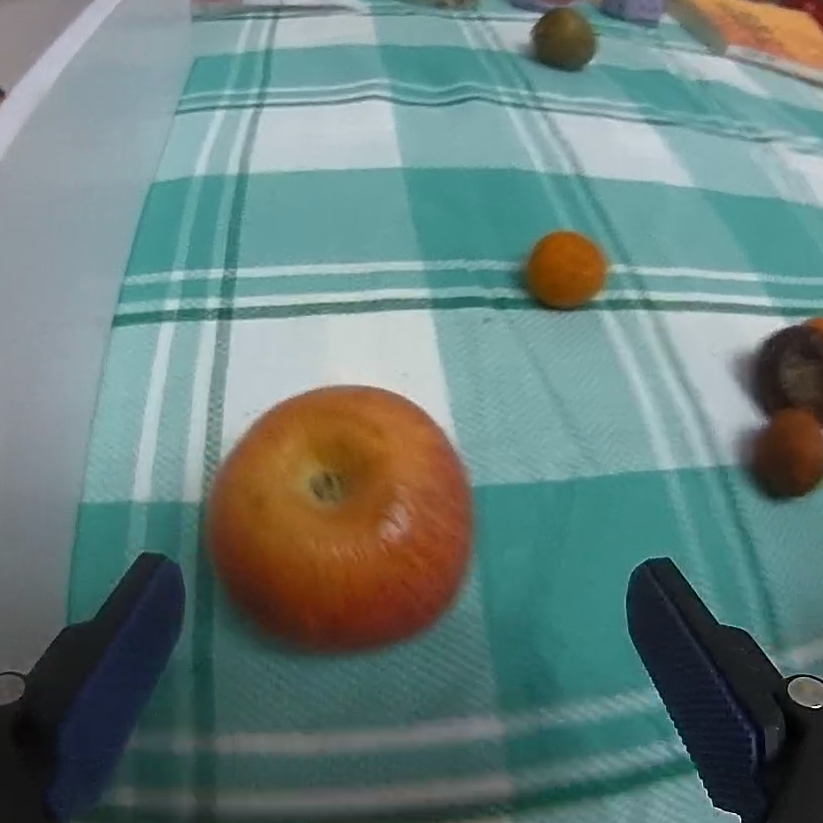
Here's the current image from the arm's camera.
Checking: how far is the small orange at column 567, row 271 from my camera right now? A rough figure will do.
227 mm
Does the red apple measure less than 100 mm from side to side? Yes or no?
yes
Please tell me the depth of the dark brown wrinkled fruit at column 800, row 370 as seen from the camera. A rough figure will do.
202 mm
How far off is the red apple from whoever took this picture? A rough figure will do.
133 mm
